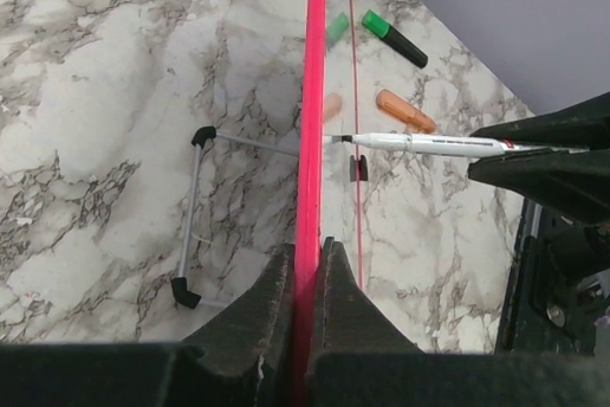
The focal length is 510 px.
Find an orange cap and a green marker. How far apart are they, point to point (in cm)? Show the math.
Orange cap: at (390, 103), depth ≈ 59.9 cm
Green marker: at (372, 23), depth ≈ 65.8 cm
Offset in the image plane ≈ 11.5 cm
Depth offset = 65.8 - 59.9 = 5.9 cm
Distance = √(offset in the image plane² + depth offset²) = √(11.5² + 5.9²) = 12.9 cm
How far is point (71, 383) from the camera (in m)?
0.032
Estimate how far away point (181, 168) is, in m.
0.412
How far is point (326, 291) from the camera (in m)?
0.103
